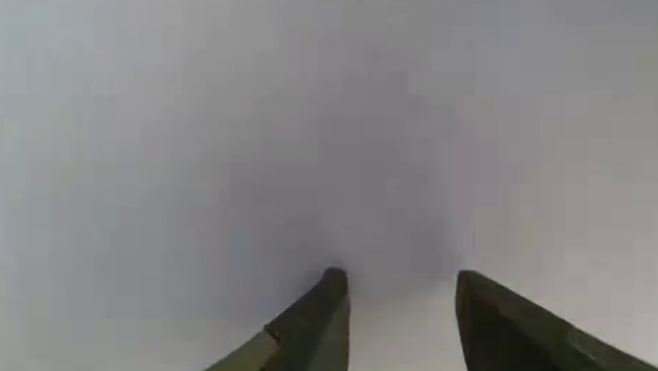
Measured from the camera, the spot at pixel x=205, y=186 is 10.8 centimetres away.
The spot at pixel x=205, y=186 and the spot at pixel x=212, y=304 are 2.9 centimetres apart.
Straight-line distance, the spot at pixel x=599, y=89 to the spot at pixel x=465, y=245: 5.6 centimetres.
The picture puts the spot at pixel x=368, y=58 at a depth of 10.9 centimetres.
The z-distance from the camera to the spot at pixel x=465, y=245 is 11.9 centimetres.
From where the picture was taken, the spot at pixel x=212, y=304 is about 11.1 centimetres away.
